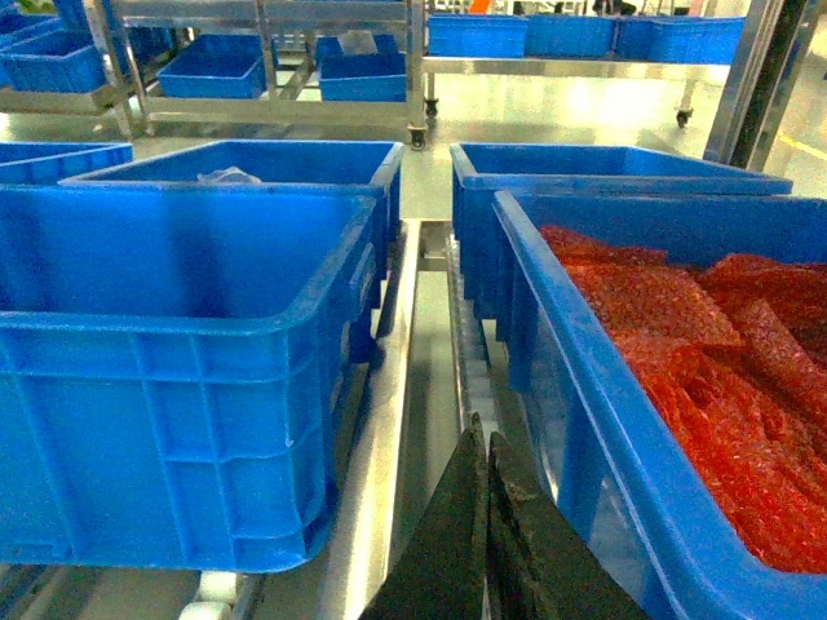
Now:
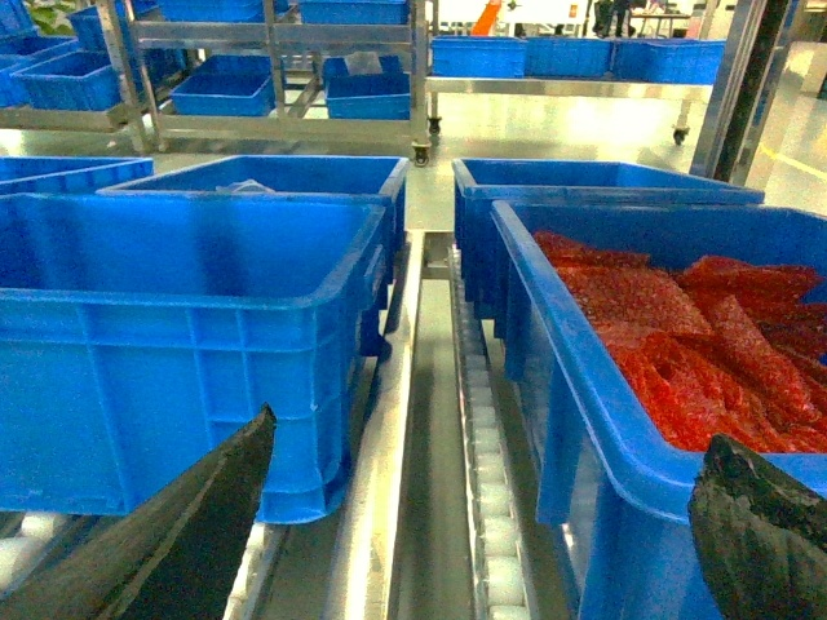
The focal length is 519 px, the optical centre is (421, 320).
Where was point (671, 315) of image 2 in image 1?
[695, 322]
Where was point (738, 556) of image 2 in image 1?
on the gripper
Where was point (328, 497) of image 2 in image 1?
[310, 539]
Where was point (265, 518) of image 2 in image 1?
[237, 567]
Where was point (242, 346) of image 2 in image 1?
[200, 377]
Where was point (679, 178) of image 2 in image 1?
[694, 165]
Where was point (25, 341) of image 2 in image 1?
out of view
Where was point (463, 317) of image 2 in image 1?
[462, 315]
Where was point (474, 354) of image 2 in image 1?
[475, 359]
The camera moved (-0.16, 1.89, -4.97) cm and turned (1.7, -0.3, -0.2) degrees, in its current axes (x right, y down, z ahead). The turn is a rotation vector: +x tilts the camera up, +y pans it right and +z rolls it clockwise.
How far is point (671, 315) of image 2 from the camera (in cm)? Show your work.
In image 1: (695, 322)
Lens distortion: small
Without the rotation = (695, 322) rotated by (-1.7, 0.3, 0.2) degrees = (699, 338)
Parallax in x = 699 - 671 = 28 px
Pixels from centre = 699 - 421 = 278 px
Depth = (focal length * move right - pixels from centre * move ahead) / parallax = (519 * (-0.16) - 278 * (-4.97)) / 28 = (-83.04 - (-1381.66)) / 28 = 1298.62 / 28 = 46.4 cm
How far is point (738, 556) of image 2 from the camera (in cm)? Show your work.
In image 1: it moves with the camera, so can't triangulate
Depth by eye: about 8.3 cm
